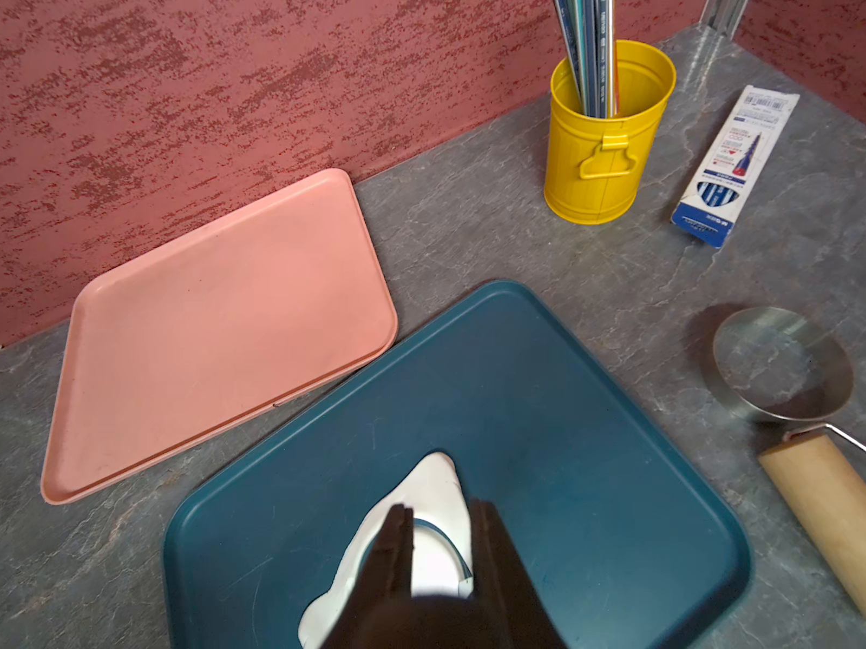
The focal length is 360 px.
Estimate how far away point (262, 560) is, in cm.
29.0
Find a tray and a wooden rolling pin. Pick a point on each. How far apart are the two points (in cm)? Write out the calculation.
Tray: at (244, 314), depth ≈ 40.9 cm
Wooden rolling pin: at (853, 542), depth ≈ 20.4 cm
Offset across the image ≈ 46.6 cm
Depth offset = 40.9 − 20.4 = 20.5 cm
Distance = √(offset across the image² + depth offset²) = √(46.6² + 20.5²) = 50.9 cm
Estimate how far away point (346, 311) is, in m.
0.382
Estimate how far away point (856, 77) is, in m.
0.389
